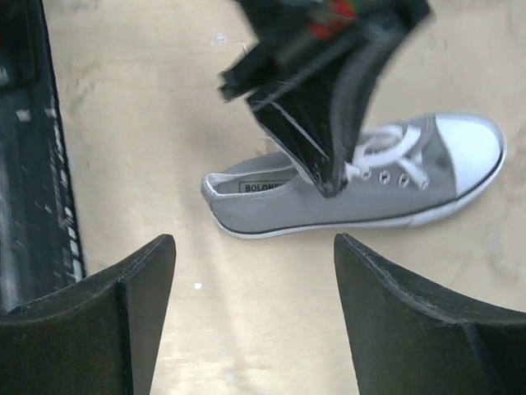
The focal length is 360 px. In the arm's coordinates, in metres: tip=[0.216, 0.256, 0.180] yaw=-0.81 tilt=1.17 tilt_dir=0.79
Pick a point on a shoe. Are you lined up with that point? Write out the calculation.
Shoe: pixel (428, 160)
Where the gripper would land if it went straight down: (268, 272)
Gap right in the picture ≈ 0.136 m
Gap up in the picture ≈ 0.089 m
Picture right, in the arm's axes = (cos(yaw), sin(yaw)) = (cos(-0.81), sin(-0.81)) = (0.689, -0.724)
Picture up, in the arm's axes = (-sin(yaw), cos(yaw)) = (0.724, 0.689)
Move = gap right * picture right + gap up * picture up = 0.136 * (0.689, -0.724) + 0.089 * (0.724, 0.689) = (0.158, -0.037) m
Target = tip + move = (0.216, 0.256) + (0.158, -0.037) = (0.374, 0.219) m
Length of the move = sqrt(0.158^2 + (-0.037)^2) = 0.162 m
Lined up (within 0.02 m)? 0.162 >= 0.02, so no
